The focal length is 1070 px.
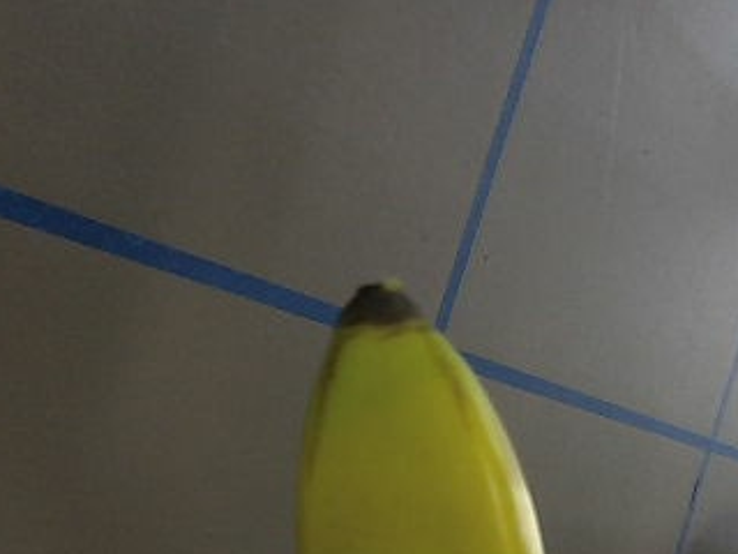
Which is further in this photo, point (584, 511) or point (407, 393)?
point (584, 511)

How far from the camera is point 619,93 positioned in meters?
0.65

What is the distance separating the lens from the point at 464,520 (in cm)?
13.4

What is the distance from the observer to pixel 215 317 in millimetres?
451

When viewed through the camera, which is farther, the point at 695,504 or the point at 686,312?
the point at 695,504

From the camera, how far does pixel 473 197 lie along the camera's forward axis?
1.860 ft

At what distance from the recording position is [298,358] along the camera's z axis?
0.49 meters

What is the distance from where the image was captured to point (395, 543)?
0.438 feet

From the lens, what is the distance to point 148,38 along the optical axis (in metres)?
0.40

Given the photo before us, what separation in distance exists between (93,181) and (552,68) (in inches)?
11.59

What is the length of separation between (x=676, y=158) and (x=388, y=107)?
29.3 centimetres

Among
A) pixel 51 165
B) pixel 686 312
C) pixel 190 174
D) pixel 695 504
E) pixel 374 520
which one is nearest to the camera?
pixel 374 520

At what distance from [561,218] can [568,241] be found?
0.68 inches

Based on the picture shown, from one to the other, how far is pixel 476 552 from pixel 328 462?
2.3 cm

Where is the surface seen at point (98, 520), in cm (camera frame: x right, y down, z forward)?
(-10.8, 9.7, 42.3)

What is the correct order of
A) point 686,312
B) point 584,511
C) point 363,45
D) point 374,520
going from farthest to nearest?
point 686,312, point 584,511, point 363,45, point 374,520

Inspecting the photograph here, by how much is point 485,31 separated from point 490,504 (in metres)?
0.44

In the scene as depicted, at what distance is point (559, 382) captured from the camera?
0.67 metres

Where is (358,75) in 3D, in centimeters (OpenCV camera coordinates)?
(-0.5, -9.0, 48.7)

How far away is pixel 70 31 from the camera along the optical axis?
37.9 centimetres

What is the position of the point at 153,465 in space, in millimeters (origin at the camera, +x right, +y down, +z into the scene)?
(-89, 78, 439)

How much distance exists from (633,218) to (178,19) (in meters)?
0.38

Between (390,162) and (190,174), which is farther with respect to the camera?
(390,162)
